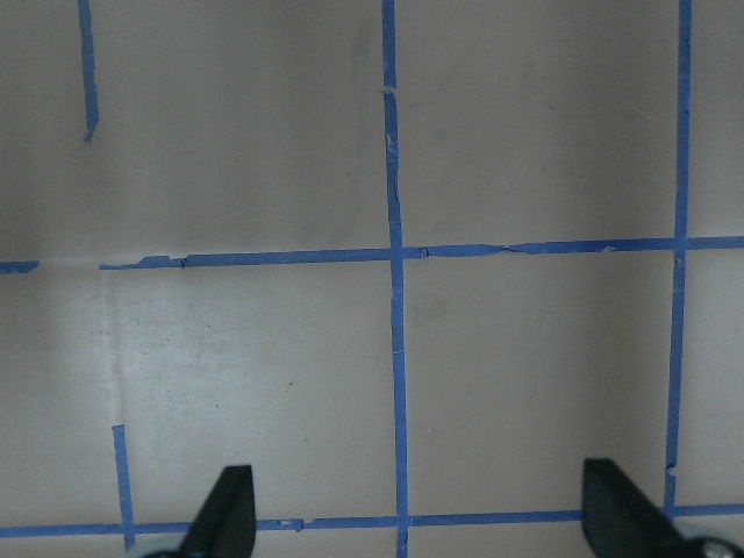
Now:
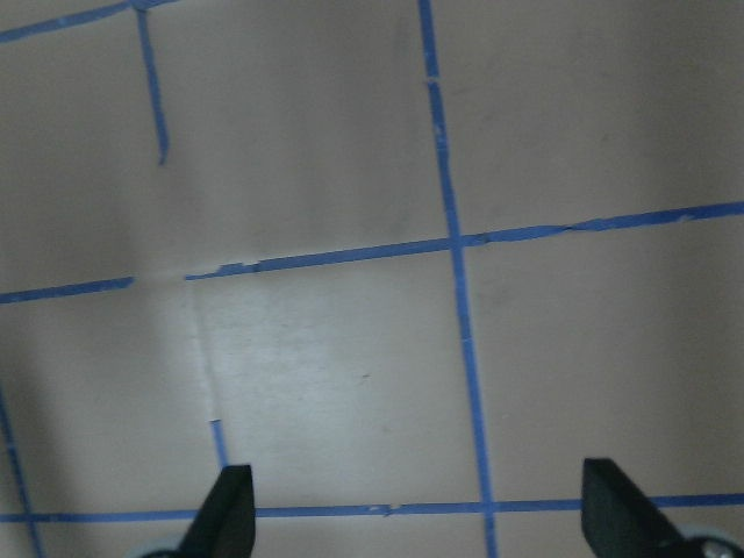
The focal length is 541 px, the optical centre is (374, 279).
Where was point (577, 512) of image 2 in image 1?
[490, 527]
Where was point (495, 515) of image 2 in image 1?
[409, 529]
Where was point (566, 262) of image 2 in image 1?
[500, 282]
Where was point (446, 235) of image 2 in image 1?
[388, 245]
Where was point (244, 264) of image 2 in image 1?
[171, 257]
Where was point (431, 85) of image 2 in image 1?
[387, 95]
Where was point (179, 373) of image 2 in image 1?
[81, 371]
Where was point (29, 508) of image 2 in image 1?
out of view
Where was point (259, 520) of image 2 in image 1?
[160, 536]
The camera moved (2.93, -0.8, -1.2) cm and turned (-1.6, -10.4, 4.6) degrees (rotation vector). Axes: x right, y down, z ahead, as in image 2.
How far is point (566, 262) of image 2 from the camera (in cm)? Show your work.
In image 1: (500, 282)
Lens distortion: small
With the camera's turn undone = (500, 282) rotated by (1.6, 10.4, -4.6) degrees = (609, 252)
Parallax in x = 609 - 566 = 43 px
Pixels from centre = 609 - 374 = 235 px
Depth = (focal length × move right - pixels from centre × move ahead) / parallax = (541 × 2.93 - 235 × (-1.2)) / 43 = (1585.13 - (-282)) / 43 = 1867.13 / 43 = 43.4 cm
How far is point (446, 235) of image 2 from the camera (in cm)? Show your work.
In image 1: (388, 245)
Lens distortion: small
With the camera's turn undone = (388, 245) rotated by (1.6, 10.4, -4.6) degrees = (484, 224)
Parallax in x = 484 - 446 = 38 px
Pixels from centre = 484 - 374 = 110 px
Depth = (focal length × move right - pixels from centre × move ahead) / parallax = (541 × 2.93 - 110 × (-1.2)) / 38 = (1585.13 - (-132)) / 38 = 1717.13 / 38 = 45.2 cm
